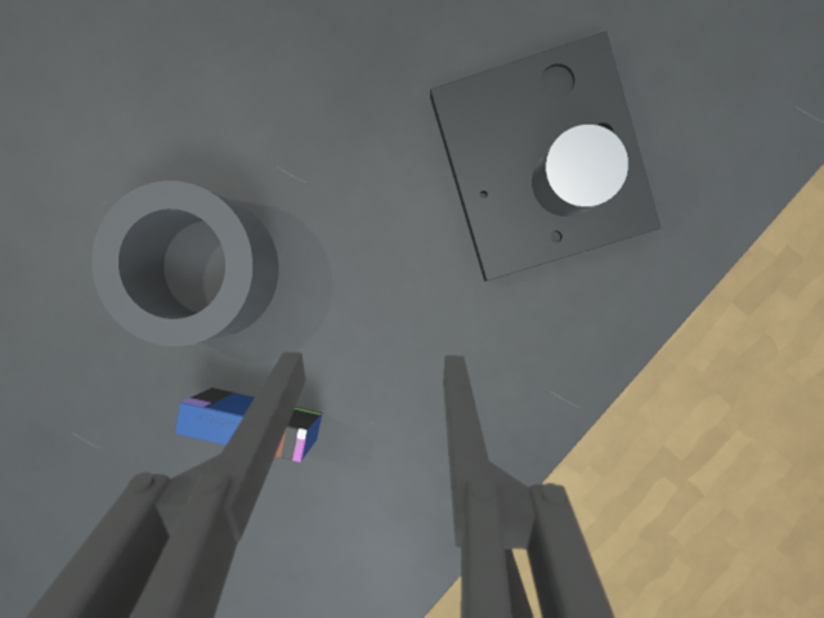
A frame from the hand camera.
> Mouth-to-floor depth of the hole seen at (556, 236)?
Roughly 5 mm
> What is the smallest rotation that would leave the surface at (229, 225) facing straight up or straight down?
Roughly 0°
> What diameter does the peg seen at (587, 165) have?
Roughly 52 mm
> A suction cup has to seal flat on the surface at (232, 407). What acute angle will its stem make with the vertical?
Roughly 89°
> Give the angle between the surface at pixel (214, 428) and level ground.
Roughly 0°
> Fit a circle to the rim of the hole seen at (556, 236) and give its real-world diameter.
Roughly 9 mm
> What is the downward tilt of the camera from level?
Roughly 86°
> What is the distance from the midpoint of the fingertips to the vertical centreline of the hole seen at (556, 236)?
Roughly 131 mm
